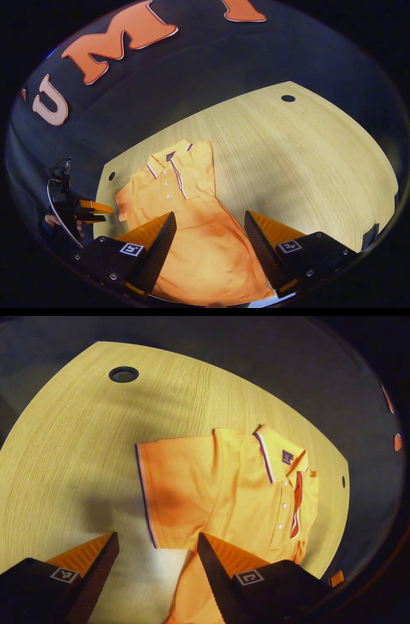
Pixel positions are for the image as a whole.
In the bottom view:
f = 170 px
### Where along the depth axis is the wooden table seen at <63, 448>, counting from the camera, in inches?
~6.1 in

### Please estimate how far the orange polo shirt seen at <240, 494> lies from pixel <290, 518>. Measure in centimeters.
~15.5 cm

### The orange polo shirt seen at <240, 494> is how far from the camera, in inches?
~9.7 in

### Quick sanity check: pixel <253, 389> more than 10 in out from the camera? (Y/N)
Y

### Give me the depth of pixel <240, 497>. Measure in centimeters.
~24.7 cm

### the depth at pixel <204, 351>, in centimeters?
~27.8 cm

